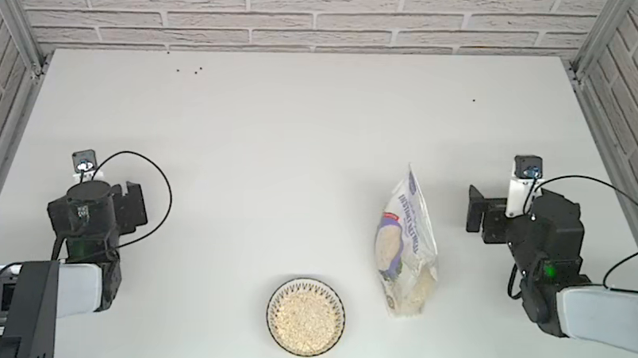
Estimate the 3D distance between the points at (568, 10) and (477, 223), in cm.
55.7
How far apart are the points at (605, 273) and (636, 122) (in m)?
0.548
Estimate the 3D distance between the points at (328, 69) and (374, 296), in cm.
50.5
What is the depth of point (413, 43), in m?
1.228
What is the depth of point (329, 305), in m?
0.856
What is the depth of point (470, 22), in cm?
118.5
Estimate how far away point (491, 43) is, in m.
1.223
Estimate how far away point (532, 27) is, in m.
1.192
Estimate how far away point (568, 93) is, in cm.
118.8
